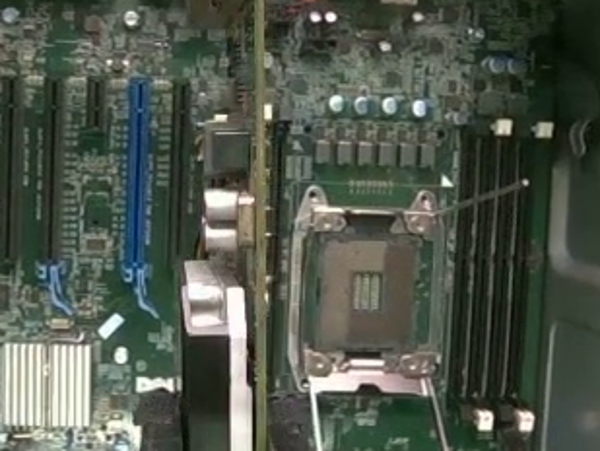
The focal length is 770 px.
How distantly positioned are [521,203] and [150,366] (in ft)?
0.67

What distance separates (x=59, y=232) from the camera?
1.184 ft

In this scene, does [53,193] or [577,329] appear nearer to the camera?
[53,193]

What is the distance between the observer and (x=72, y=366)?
0.36 meters

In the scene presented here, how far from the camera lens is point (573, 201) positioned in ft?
1.31

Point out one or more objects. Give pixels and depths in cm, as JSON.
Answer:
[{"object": "green motherboard", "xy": [59, 277], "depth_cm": 35.7}, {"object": "empty silver processor socket", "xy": [360, 277], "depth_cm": 39.3}, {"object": "gpu", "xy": [216, 350], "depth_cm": 13.1}]

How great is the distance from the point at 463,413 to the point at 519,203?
0.11m

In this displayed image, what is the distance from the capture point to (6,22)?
1.140 ft

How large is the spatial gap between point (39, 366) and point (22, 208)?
3.04 inches

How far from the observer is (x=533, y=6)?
0.40m

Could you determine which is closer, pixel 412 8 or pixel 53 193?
pixel 53 193

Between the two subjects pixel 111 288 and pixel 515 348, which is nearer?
pixel 111 288

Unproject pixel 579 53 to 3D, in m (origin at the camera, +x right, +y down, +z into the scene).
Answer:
(0.131, -0.082, 0.384)

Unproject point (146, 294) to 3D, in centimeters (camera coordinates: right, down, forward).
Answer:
(-7.6, 3.4, 37.3)

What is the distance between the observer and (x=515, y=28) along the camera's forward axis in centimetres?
39.8

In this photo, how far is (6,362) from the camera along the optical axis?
35.6cm

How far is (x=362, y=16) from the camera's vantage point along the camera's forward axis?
15.03 inches

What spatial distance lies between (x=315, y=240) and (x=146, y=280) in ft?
0.28
